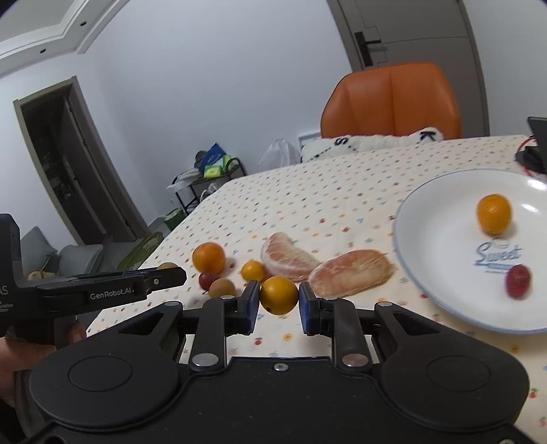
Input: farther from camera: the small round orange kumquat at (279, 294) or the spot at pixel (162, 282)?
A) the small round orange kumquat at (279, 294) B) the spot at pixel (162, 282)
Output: B
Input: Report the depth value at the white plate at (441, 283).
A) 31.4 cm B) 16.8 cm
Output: B
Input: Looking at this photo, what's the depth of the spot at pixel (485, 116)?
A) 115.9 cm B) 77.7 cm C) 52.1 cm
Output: A
